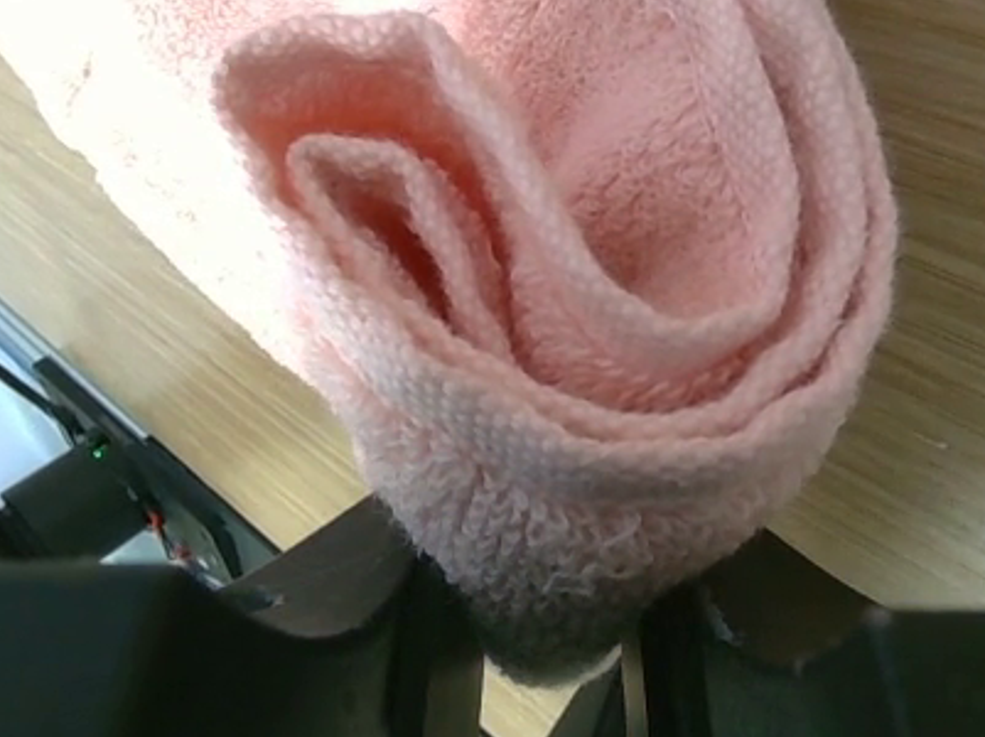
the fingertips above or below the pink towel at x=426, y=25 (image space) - below
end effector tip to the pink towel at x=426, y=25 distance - 7.6 cm
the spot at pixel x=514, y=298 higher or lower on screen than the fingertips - higher
